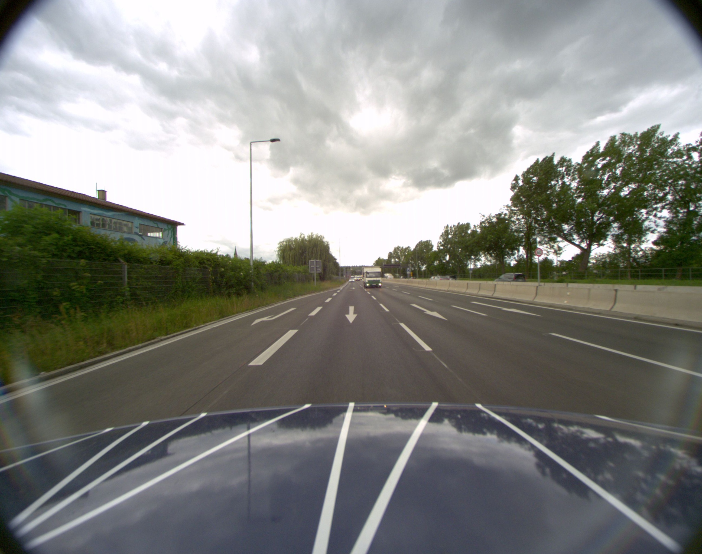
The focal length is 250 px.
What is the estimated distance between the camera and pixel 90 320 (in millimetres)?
6741

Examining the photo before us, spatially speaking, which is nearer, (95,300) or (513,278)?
(95,300)

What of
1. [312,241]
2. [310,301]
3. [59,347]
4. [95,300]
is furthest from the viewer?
[312,241]

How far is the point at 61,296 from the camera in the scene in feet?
22.9

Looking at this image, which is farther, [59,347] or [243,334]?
[243,334]

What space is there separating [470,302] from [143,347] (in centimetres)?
1432

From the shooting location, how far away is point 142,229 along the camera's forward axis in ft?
102

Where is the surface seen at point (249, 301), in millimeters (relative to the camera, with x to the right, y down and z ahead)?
(-6009, 1294, 14423)

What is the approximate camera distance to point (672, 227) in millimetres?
25640

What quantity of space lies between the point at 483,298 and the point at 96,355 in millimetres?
17202

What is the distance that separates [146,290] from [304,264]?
4276cm

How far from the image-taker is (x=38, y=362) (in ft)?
15.8

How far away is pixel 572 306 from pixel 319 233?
51.0m

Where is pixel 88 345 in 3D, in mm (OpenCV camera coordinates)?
(-6038, 1513, 5652)

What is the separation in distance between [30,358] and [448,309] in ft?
41.4

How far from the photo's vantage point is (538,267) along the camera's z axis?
48.7m

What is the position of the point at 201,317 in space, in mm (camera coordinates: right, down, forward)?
(-5868, 1478, 9596)

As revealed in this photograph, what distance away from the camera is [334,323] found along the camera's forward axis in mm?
9276

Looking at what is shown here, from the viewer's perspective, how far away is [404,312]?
11.5 metres

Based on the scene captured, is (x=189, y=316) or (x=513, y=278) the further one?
(x=513, y=278)

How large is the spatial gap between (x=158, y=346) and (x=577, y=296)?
14.6 metres

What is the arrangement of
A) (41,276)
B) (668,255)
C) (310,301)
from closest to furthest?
(41,276) → (310,301) → (668,255)

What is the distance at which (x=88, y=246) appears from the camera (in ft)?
25.1
